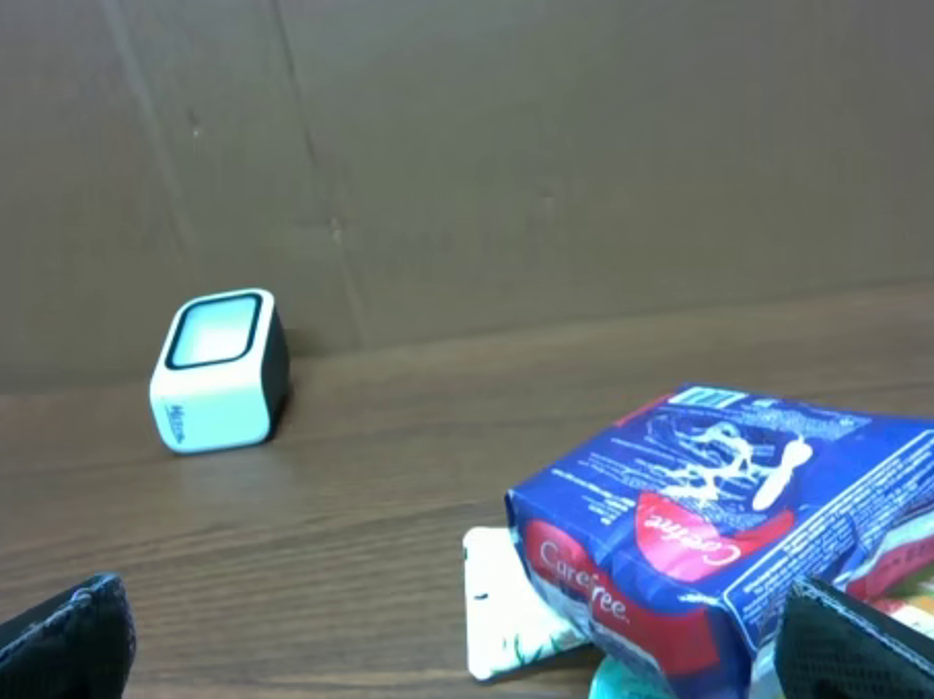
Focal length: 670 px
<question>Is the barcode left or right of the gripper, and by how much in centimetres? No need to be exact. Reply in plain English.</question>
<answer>The TCP must translate sideways to align with the barcode, by 11 cm right.</answer>
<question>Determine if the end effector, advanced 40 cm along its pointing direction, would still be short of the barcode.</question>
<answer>No.</answer>
